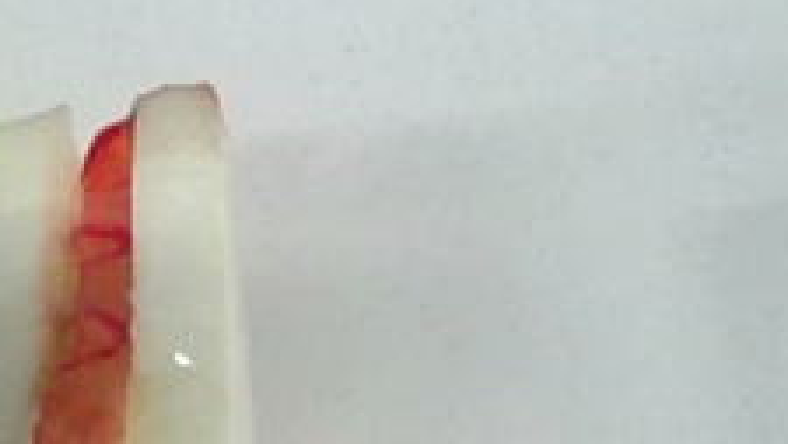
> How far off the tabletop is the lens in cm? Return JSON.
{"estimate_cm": 24.9}
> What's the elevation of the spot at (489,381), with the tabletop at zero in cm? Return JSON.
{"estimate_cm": 0.0}
